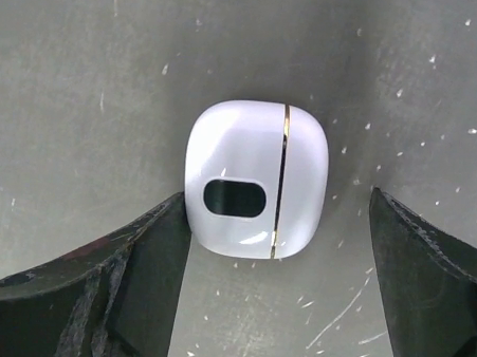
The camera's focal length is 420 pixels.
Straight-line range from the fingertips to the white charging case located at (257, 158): 1.2 in.
